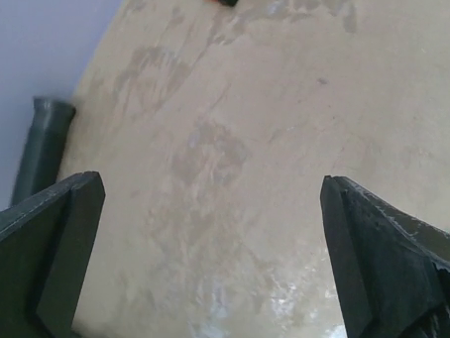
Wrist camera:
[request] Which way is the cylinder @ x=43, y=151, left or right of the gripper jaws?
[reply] Left
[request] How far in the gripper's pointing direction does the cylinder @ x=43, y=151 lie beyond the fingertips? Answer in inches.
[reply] About 9.4in
